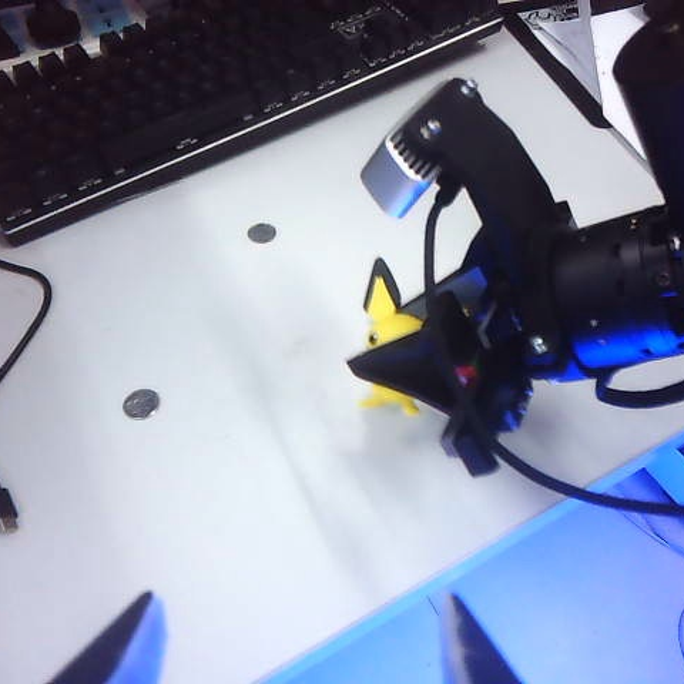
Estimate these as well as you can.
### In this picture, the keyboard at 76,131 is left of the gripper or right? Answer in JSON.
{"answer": "left"}

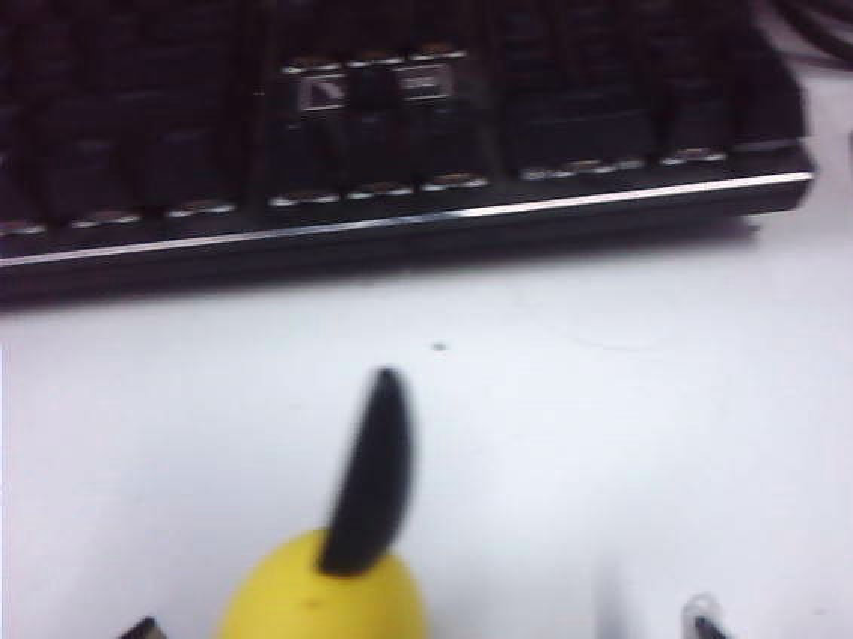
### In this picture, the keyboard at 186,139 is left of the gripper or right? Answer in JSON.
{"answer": "left"}

